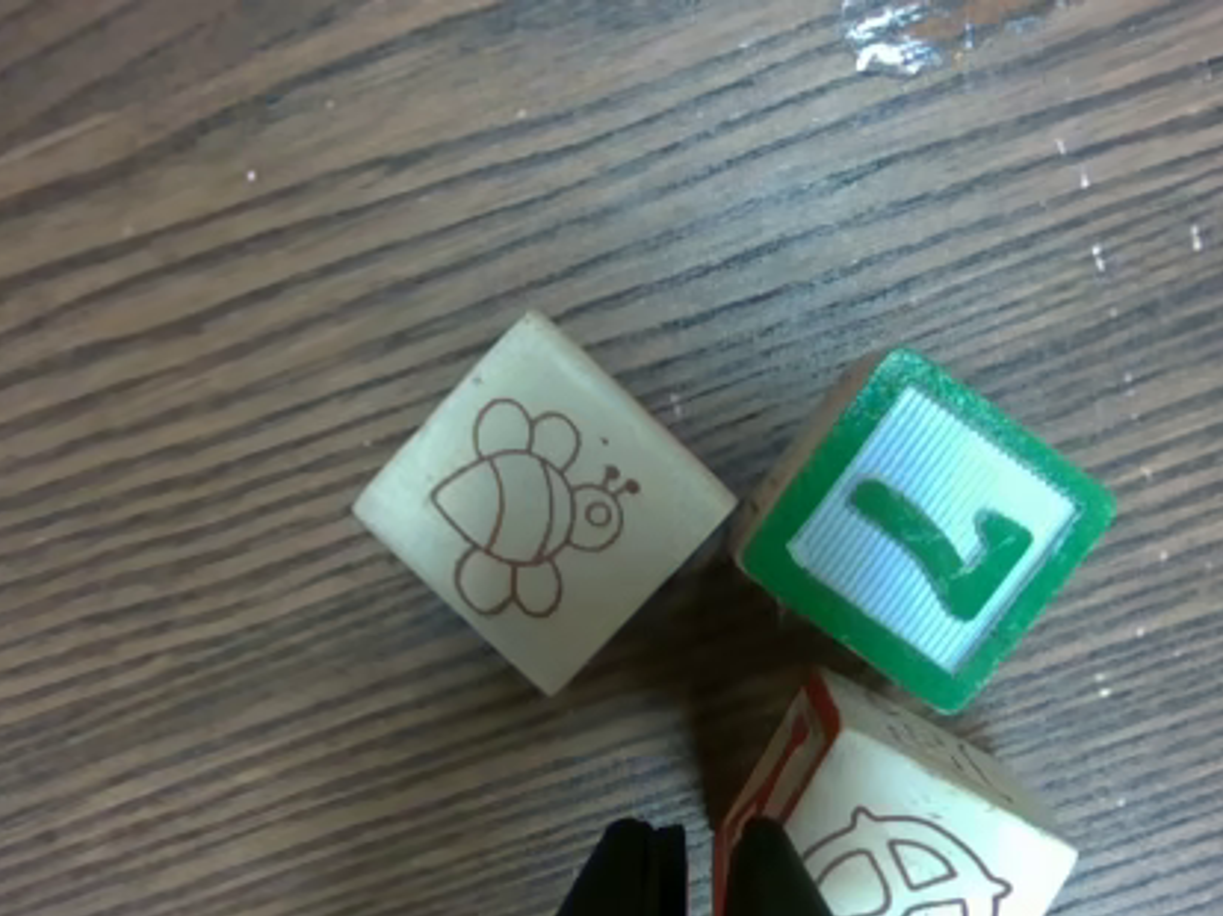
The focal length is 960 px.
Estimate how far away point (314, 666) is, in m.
0.14
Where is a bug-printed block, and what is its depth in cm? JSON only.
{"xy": [940, 858], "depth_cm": 10.4}
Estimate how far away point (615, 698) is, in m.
0.14
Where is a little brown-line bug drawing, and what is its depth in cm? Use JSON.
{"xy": [527, 515], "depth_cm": 10.2}
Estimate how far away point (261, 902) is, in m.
0.14
